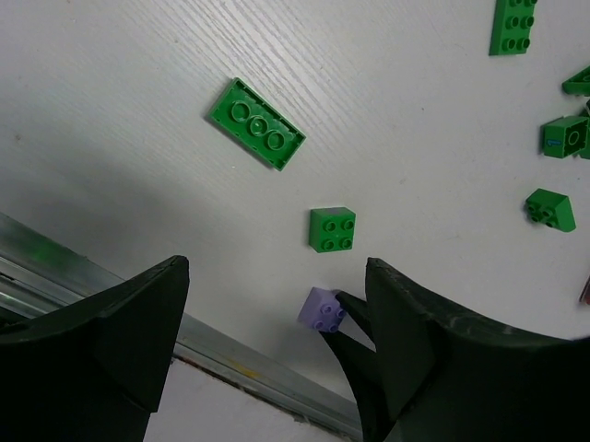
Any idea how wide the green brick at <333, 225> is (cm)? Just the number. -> 3.5
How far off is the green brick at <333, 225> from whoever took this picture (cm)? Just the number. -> 28.7
